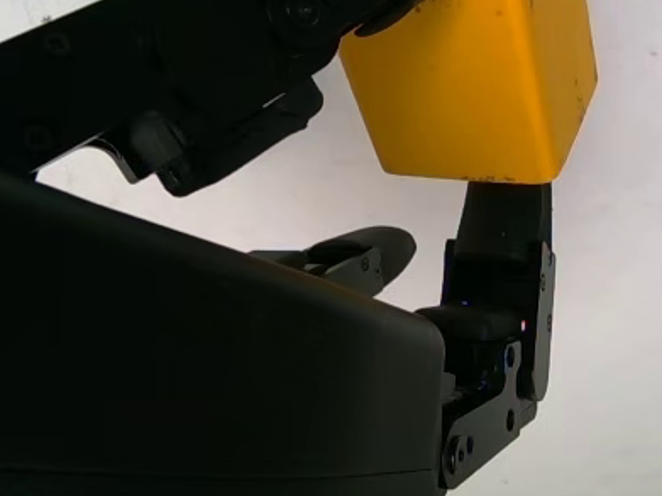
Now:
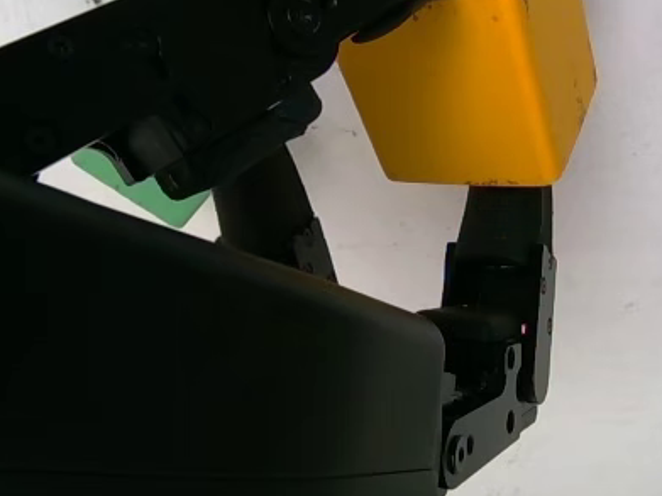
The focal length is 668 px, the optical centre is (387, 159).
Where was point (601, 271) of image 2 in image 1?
[580, 176]
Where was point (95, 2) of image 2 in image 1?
out of view
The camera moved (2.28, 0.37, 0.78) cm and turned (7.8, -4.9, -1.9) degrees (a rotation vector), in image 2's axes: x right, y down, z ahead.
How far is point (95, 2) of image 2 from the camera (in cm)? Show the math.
Match in image 1: out of view, so can't triangulate
Depth ≈ 25.4 cm
